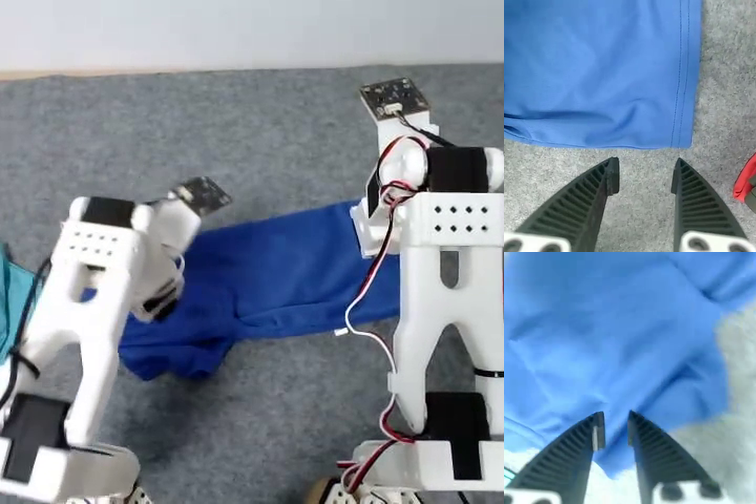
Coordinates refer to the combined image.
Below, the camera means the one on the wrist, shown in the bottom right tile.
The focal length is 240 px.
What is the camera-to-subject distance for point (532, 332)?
0.471 ft

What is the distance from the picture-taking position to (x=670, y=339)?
5.86 inches

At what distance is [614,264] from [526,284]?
0.169 ft

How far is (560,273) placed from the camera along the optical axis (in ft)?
0.432

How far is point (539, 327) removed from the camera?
143 millimetres

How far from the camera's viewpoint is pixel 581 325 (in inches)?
5.63

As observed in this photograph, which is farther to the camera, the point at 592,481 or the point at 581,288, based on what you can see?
the point at 592,481

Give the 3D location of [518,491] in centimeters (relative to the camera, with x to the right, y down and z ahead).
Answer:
(-3.6, 3.6, 7.4)

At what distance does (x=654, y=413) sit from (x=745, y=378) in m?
0.066

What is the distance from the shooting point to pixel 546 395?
0.525ft

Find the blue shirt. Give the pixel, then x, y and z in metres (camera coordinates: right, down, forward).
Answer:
(609, 346), at (-0.013, -0.019, 0.146)

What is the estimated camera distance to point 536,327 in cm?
14.3

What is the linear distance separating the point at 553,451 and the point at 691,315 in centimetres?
10.7

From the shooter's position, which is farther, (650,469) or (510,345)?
(510,345)

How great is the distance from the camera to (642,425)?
119 millimetres

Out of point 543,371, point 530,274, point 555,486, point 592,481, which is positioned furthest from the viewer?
point 592,481

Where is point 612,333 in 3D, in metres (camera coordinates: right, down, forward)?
(-0.011, -0.027, 0.145)

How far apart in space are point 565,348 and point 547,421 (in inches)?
2.19
